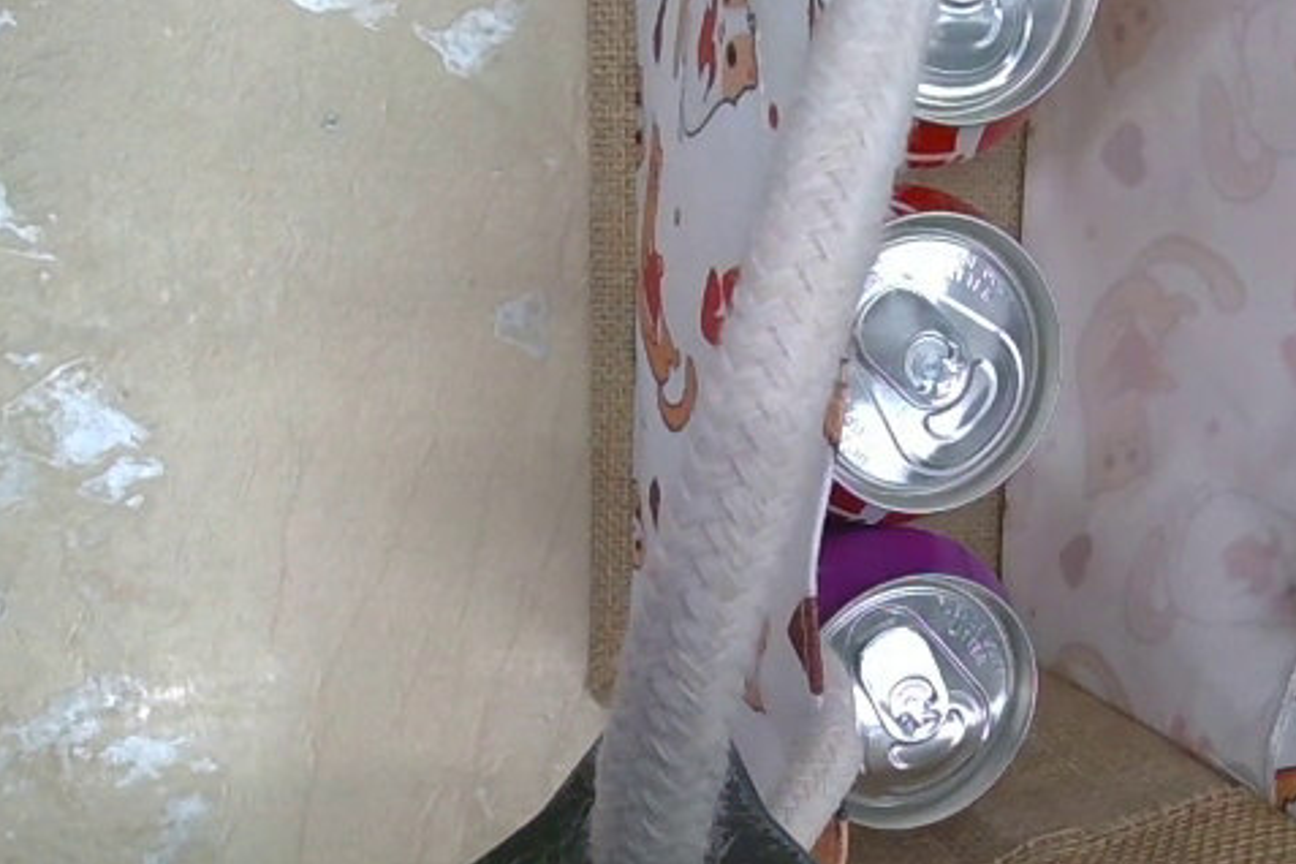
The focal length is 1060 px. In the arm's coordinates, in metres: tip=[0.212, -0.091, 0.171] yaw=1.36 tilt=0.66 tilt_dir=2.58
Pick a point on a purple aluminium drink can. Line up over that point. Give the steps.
Purple aluminium drink can: at (919, 623)
Going straight down, the gripper lands at: (539, 541)
Gap right in the image: about 0.061 m
Gap up in the image: about 0.003 m
Image right, in the arm's axes = (cos(yaw), sin(yaw)) = (cos(1.36), sin(1.36)) = (0.209, 0.978)
Image up, in the arm's axes = (-sin(yaw), cos(yaw)) = (-0.978, 0.209)
Move = gap right * image right + gap up * image up = 0.061 * (0.209, 0.978) + 0.003 * (-0.978, 0.209) = (0.010, 0.060) m
New position = tip + move = (0.212, -0.091) + (0.010, 0.060) = (0.222, -0.031) m
Distance to move = sqrt(0.010^2 + 0.060^2) = 0.061 m
Lined up before moving (within 0.02 m)? 0.061 >= 0.02, so no
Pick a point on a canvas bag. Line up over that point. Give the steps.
Canvas bag: at (1107, 827)
Going straight down, the gripper lands at: (539, 541)
Gap right in the image: about 0.097 m
Gap up in the image: about -0.039 m
Image right, in the arm's axes = (cos(yaw), sin(yaw)) = (cos(1.36), sin(1.36)) = (0.209, 0.978)
Image up, in the arm's axes = (-sin(yaw), cos(yaw)) = (-0.978, 0.209)
Move = gap right * image right + gap up * image up = 0.097 * (0.209, 0.978) + (-0.039) * (-0.978, 0.209) = (0.058, 0.087) m
New position = tip + move = (0.212, -0.091) + (0.058, 0.087) = (0.270, -0.004) m
Distance to move = sqrt(0.058^2 + 0.087^2) = 0.105 m
Lined up before moving (within 0.02 m)? 0.105 >= 0.02, so no
